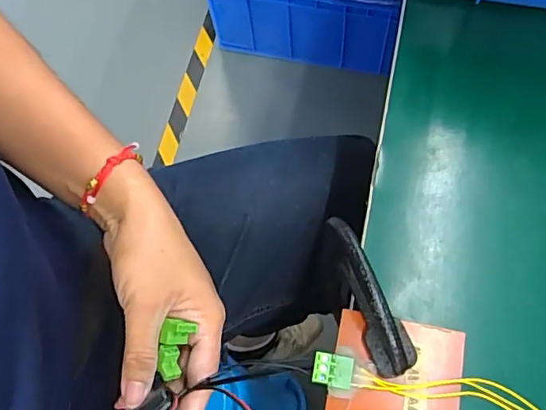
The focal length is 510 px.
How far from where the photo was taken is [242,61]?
131.4 cm

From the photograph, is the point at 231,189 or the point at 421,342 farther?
the point at 231,189

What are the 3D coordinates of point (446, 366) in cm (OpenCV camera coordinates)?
(10.0, 9.3, 29.0)

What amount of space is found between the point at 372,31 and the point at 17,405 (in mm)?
1050

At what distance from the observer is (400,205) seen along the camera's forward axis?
33.6cm

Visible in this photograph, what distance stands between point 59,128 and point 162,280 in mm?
124

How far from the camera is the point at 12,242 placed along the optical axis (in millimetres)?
234

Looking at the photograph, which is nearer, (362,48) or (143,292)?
(143,292)

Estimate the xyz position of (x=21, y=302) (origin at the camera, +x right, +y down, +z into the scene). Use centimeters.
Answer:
(-11.5, 4.4, 24.0)

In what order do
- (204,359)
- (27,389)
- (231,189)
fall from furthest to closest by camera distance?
(231,189) → (204,359) → (27,389)

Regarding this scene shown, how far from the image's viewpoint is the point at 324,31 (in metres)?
1.161

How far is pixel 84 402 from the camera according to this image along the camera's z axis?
1.215ft

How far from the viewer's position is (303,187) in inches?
19.62

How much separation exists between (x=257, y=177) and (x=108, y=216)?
18.2cm

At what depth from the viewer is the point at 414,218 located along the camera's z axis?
1.090 feet

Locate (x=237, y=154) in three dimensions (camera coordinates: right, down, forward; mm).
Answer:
(-37, -53, 535)

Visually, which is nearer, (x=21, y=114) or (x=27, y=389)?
(x=27, y=389)

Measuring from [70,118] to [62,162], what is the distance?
3.0 centimetres

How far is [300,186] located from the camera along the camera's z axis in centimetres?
49.9

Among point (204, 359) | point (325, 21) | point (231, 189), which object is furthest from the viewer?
point (325, 21)

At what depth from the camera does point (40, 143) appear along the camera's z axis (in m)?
0.349

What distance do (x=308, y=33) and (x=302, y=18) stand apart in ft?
0.157

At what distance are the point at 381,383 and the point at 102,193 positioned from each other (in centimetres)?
21.3
